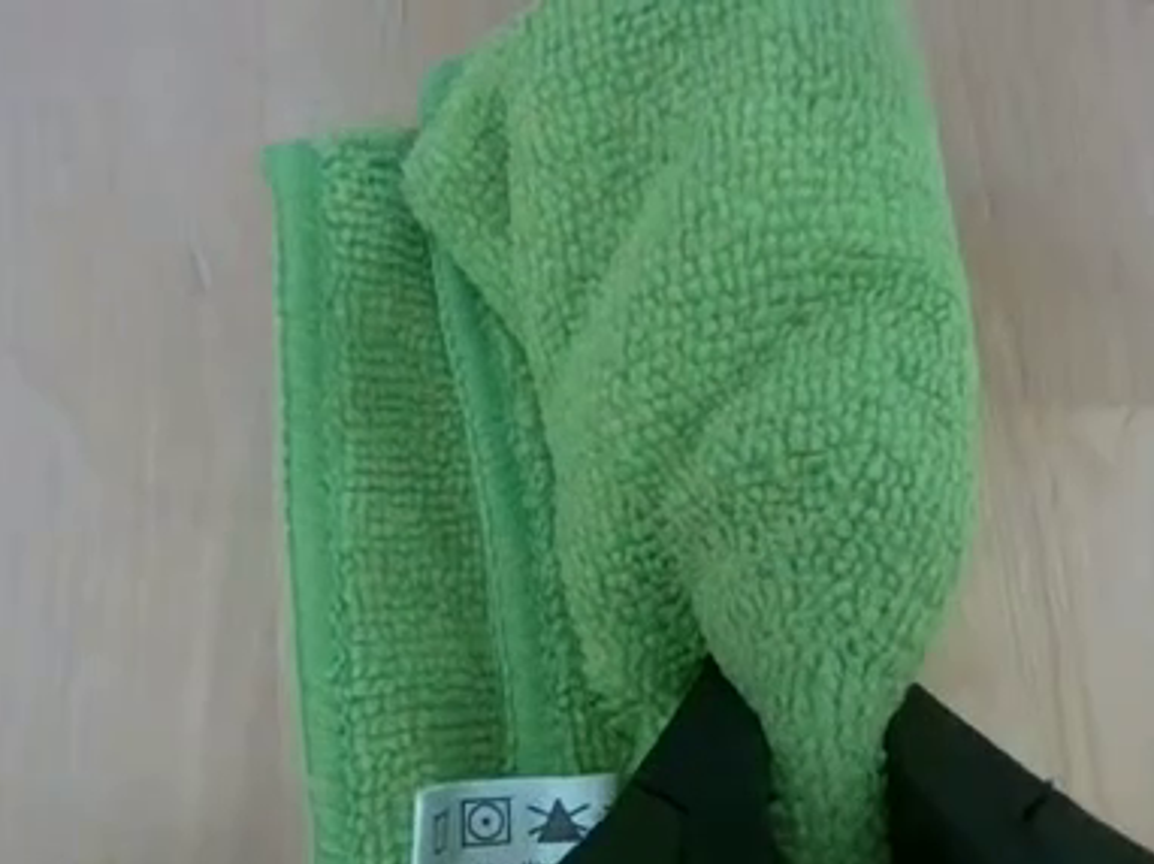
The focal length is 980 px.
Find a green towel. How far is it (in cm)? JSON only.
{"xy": [623, 291], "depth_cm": 11.3}
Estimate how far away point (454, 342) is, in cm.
12.8
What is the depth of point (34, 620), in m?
0.11
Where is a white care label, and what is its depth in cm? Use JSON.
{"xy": [496, 826], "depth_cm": 10.8}
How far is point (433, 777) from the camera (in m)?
0.11
